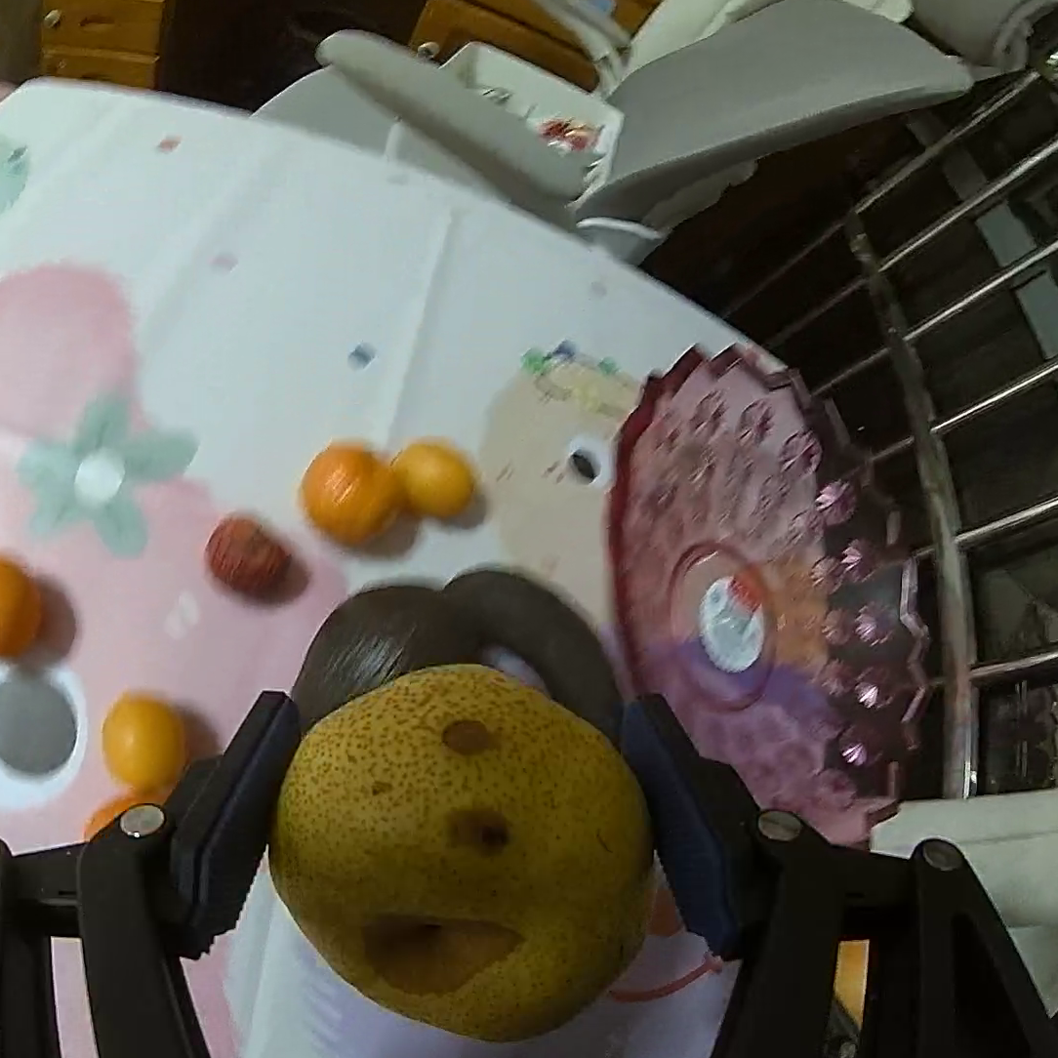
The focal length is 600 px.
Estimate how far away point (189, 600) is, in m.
0.22
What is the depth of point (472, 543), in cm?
27.3
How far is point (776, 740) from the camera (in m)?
0.29
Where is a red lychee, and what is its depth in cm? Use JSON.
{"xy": [248, 554], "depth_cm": 20.7}
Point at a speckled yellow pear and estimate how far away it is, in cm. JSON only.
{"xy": [467, 850], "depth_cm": 7.8}
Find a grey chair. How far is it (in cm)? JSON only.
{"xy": [652, 115], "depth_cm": 52.6}
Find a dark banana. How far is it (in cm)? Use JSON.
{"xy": [544, 626], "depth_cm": 24.5}
